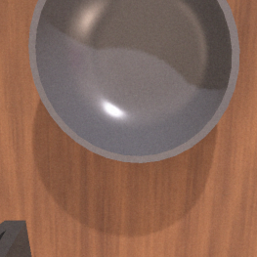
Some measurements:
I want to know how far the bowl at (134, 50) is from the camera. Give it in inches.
9.2 inches
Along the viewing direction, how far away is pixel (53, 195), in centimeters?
26.4 centimeters
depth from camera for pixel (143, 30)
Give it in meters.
0.231 meters
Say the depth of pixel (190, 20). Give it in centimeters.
22.3 centimeters
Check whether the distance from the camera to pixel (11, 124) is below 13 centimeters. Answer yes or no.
No
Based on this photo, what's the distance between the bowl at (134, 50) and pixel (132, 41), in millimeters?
4 millimeters
